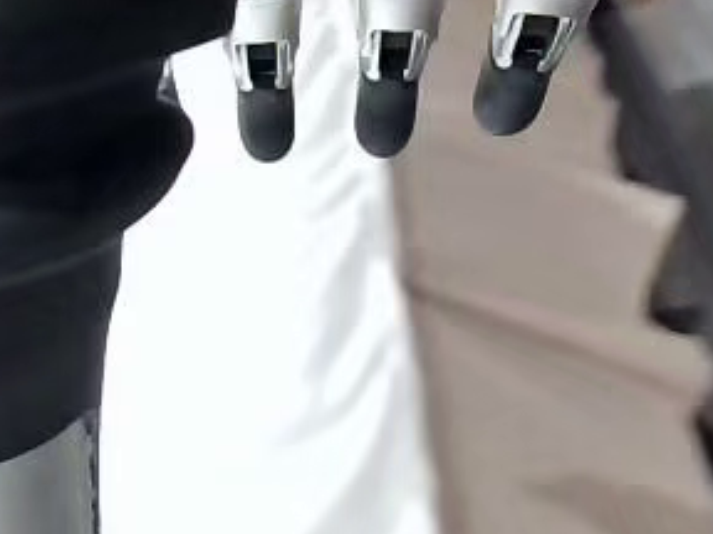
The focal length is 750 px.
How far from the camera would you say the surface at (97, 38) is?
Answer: 5.3 cm.
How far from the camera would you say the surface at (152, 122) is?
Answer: 6.3 cm.
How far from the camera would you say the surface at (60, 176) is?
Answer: 5.6 cm.
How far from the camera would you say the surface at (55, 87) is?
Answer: 5.3 cm.
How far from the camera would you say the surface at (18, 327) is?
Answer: 6.1 cm.
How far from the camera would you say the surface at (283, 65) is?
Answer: 18.2 cm.
